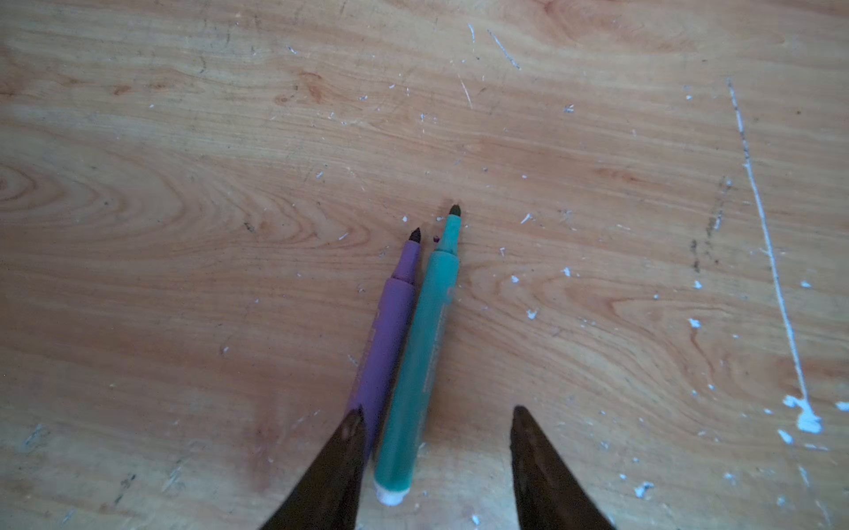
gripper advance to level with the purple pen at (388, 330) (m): 0.044
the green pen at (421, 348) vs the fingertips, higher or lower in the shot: higher
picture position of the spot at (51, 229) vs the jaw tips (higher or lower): higher
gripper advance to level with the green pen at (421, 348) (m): 0.038
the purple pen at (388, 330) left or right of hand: left
